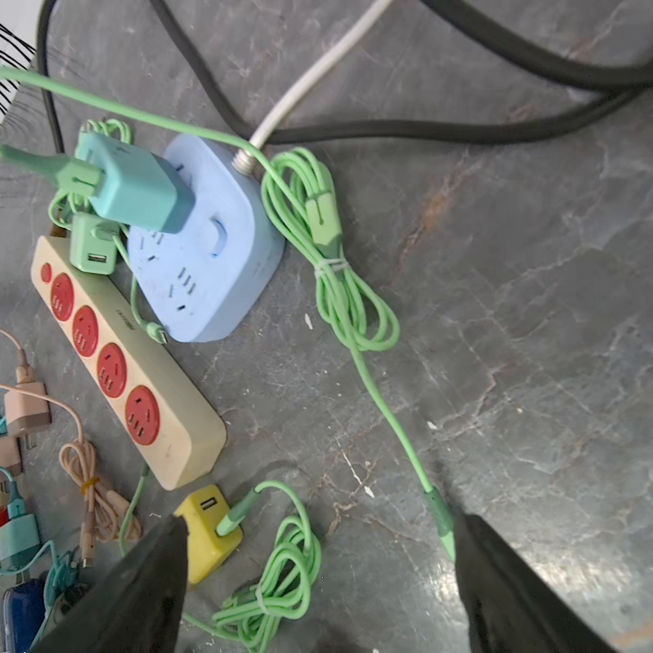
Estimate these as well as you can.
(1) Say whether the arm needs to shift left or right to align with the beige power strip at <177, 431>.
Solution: Easy: left.
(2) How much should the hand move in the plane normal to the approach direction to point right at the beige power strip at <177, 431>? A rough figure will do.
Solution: Move the gripper 0.09 metres to the left and 0.07 metres down.
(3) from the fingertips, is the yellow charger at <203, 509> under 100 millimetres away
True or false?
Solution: false
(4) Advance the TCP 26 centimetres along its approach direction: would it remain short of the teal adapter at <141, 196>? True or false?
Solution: false
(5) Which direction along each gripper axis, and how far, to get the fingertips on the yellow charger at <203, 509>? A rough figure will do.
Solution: The fingertips will meet the yellow charger at <203, 509> after a gripper-frame move of 0.08 metres to the left, 0.11 metres down and 0.09 metres forward.
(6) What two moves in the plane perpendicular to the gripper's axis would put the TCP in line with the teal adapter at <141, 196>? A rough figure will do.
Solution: In the end effector's frame, pointing the fingers straight at the teal adapter at <141, 196> calls for a shift of 0.09 metres to the left and 0.06 metres up.
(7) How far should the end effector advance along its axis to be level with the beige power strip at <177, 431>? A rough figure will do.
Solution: Approximately 0.11 metres.
